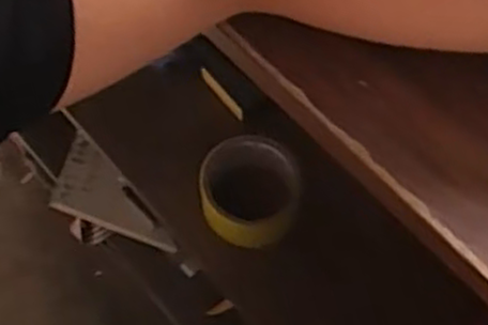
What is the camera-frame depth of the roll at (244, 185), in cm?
75.5
